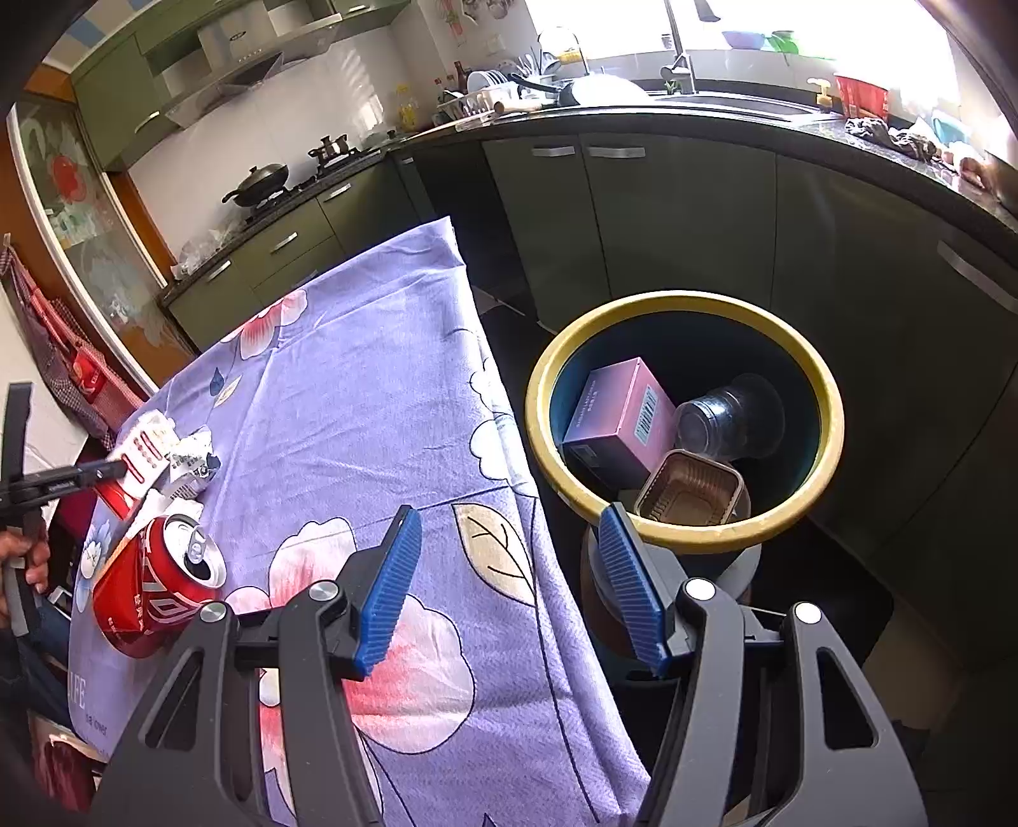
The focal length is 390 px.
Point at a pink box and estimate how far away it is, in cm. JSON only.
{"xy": [626, 413], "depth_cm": 27.4}
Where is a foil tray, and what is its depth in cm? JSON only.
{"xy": [690, 488], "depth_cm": 28.3}
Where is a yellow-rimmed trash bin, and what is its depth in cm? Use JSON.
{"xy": [827, 395], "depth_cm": 20.2}
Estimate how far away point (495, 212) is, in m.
1.081
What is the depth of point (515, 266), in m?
1.222
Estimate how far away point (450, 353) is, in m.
0.266
